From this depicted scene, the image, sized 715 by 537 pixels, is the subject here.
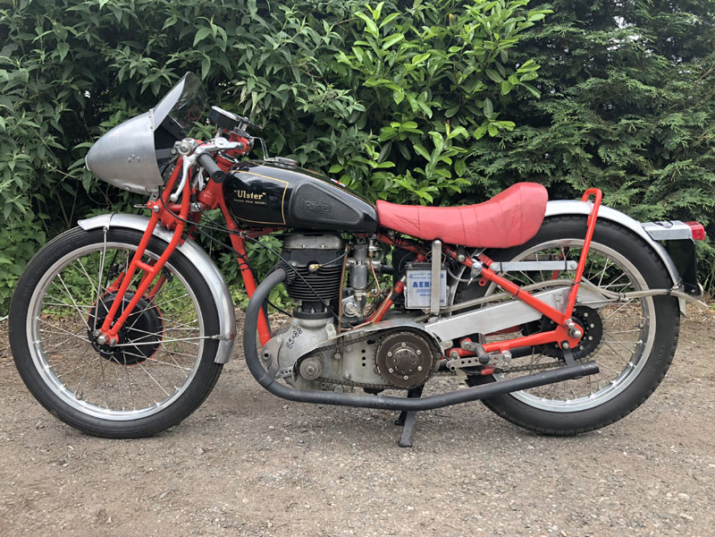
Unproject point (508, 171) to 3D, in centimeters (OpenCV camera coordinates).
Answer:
(123, -79, 453)

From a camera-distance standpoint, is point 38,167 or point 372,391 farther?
point 38,167

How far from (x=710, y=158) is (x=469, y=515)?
3.81 meters

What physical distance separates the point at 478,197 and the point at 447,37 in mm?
1294

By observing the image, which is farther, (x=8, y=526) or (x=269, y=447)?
(x=269, y=447)

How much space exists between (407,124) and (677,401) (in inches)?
100

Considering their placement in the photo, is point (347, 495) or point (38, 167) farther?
point (38, 167)

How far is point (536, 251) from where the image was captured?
2.61 meters

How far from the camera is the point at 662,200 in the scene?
14.7 feet

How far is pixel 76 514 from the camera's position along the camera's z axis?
6.88 feet

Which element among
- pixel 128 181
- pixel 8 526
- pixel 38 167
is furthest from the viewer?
pixel 38 167

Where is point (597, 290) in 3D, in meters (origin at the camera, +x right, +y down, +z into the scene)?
(1.10, 0.10, 2.56)

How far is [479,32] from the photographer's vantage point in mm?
4211

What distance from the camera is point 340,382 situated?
101 inches

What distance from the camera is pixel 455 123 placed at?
4461 mm

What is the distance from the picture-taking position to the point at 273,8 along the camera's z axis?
13.2 ft

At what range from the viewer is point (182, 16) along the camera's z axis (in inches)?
149

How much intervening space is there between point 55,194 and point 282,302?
2.17 meters

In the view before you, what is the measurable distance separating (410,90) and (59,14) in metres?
2.54

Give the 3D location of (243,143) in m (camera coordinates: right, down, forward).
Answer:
(-0.52, -0.57, 2.54)

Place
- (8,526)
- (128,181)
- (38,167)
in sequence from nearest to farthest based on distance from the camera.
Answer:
(8,526), (128,181), (38,167)

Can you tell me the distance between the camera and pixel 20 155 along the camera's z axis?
375 centimetres

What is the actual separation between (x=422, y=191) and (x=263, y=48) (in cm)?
152
